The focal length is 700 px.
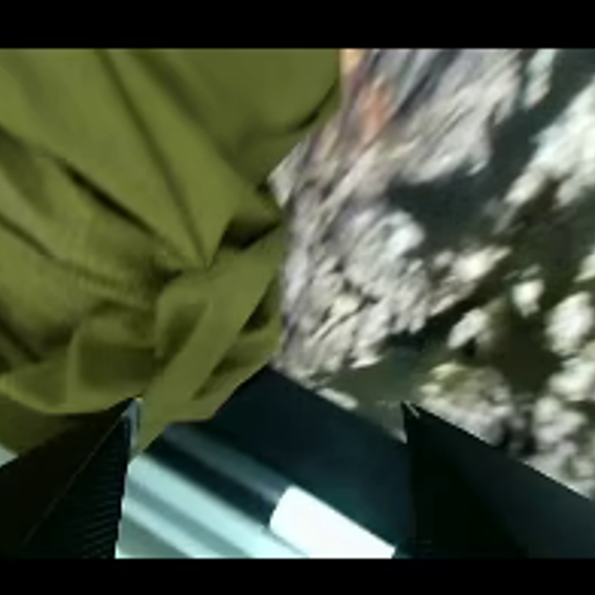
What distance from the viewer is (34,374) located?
31.4 cm

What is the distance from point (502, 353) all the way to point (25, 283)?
20.4 cm

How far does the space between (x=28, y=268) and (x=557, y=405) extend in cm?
22.3

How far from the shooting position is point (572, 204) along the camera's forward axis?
238 millimetres

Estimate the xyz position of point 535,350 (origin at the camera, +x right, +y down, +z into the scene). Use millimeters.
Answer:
(82, 19, 245)

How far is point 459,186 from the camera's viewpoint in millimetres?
249

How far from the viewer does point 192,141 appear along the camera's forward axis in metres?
0.265

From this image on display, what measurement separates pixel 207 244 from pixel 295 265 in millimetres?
35

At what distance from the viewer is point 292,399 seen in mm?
278

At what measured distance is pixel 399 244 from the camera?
0.257 m

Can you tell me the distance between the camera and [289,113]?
0.862 feet

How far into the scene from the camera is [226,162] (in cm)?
26.6

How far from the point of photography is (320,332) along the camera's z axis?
10.65 inches

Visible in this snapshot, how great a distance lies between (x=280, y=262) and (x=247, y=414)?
0.065 meters

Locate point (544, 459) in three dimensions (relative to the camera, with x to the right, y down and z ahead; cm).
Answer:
(8.7, 5.7, 24.7)

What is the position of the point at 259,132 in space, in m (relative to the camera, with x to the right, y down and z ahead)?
(-0.014, -0.062, 0.266)

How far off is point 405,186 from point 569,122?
5.6 centimetres

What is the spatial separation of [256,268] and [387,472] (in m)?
0.093
